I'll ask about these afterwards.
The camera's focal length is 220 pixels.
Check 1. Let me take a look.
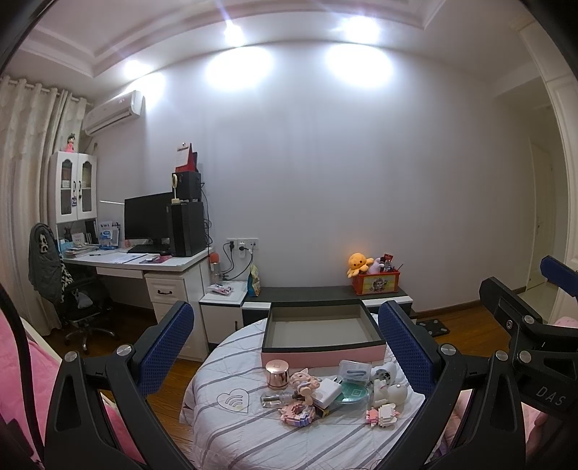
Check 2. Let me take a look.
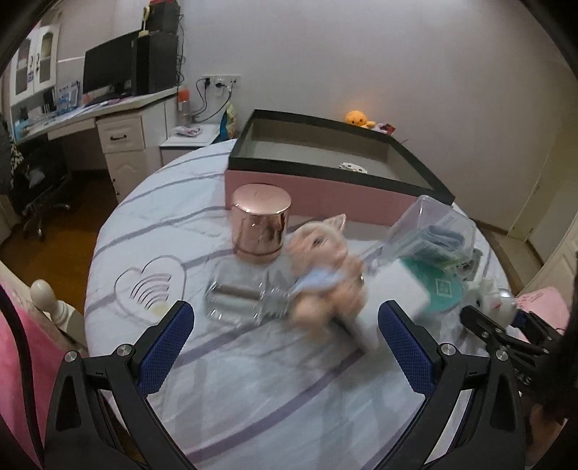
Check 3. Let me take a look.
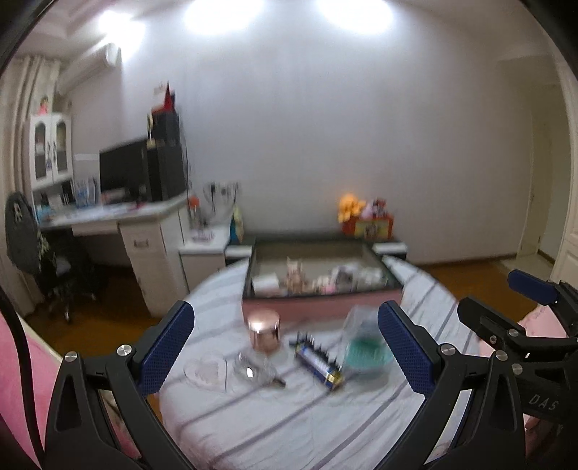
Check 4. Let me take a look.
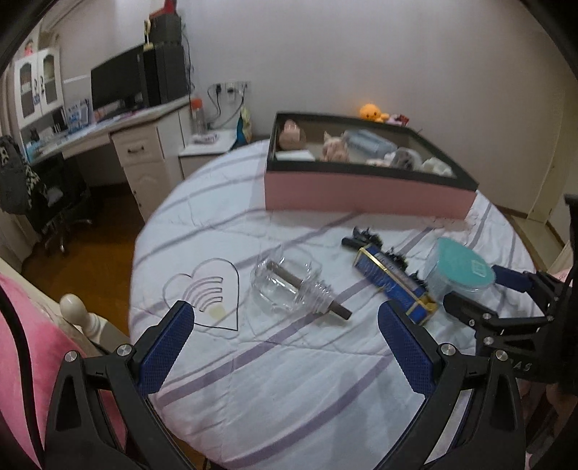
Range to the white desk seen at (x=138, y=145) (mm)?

It's roughly 846 millimeters from the lens.

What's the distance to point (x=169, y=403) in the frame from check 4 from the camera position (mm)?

Roughly 94 millimeters.

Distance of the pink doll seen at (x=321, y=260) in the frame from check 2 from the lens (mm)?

The camera is 126 millimeters from the pink doll seen at (x=321, y=260) in the frame from check 2.

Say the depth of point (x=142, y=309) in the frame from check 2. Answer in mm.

About 128 millimeters.

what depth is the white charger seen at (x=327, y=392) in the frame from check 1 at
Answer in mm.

The camera is 302 millimeters from the white charger seen at (x=327, y=392) in the frame from check 1.

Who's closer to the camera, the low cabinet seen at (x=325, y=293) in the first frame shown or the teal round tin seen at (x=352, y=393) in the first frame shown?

Should be the teal round tin.

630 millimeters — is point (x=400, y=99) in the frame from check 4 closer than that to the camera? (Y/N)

N

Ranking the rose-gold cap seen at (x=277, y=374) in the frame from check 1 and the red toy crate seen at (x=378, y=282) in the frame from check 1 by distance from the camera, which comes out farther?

The red toy crate lies farther out.

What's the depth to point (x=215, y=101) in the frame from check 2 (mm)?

1156 millimeters.

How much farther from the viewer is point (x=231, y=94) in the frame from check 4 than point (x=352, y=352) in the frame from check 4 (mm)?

Point (x=231, y=94) in the frame from check 4 is farther by 1020 millimeters.

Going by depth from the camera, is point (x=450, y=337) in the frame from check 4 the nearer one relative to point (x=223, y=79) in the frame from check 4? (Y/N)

Y

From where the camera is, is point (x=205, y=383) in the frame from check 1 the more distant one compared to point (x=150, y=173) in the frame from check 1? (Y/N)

N

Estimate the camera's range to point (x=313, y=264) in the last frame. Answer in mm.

Point (x=313, y=264) in the last frame sits about 179 millimeters away.

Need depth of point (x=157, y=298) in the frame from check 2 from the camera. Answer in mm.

Depth: 137 millimeters.

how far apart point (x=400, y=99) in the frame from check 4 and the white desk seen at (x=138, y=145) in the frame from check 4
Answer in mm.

1565 millimeters

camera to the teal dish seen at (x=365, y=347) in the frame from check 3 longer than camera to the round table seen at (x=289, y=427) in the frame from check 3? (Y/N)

Y

